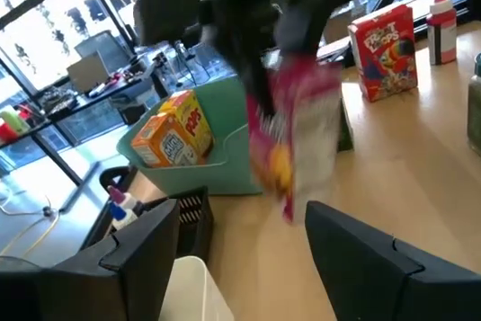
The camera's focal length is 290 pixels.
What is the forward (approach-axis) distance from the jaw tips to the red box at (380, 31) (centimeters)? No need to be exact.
35
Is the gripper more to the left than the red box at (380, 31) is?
yes
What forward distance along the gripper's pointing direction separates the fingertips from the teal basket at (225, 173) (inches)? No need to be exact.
10
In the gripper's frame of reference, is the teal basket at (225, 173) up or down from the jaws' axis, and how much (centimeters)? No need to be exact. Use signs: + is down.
9
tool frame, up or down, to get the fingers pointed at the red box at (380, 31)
up
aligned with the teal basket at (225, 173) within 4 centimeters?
no
